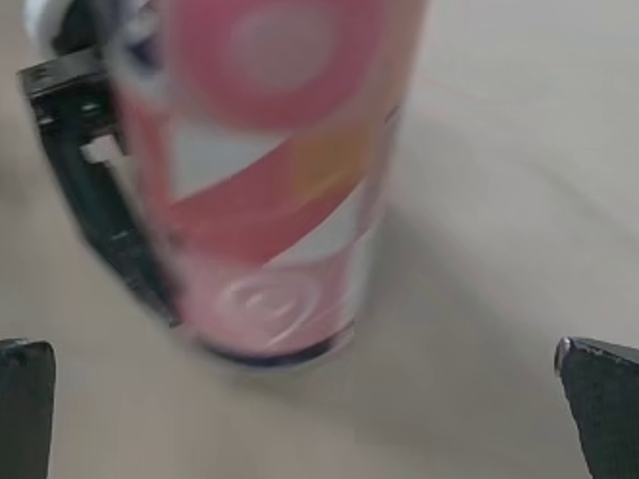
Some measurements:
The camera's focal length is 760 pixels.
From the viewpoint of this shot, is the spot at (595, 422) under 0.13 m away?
yep
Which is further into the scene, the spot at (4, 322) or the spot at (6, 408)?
spot at (4, 322)
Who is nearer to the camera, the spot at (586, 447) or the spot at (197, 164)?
spot at (586, 447)
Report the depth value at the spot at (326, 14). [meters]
0.133
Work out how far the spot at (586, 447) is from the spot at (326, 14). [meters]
0.081
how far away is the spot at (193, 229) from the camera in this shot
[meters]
0.177
